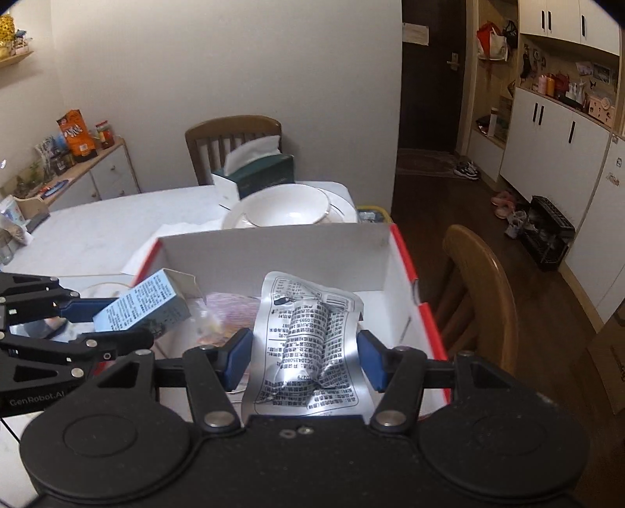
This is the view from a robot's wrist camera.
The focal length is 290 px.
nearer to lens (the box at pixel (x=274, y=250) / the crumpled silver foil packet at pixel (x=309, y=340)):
The crumpled silver foil packet
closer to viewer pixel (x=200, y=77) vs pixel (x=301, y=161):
Pixel (x=200, y=77)
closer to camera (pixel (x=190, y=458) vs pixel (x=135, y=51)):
Pixel (x=190, y=458)
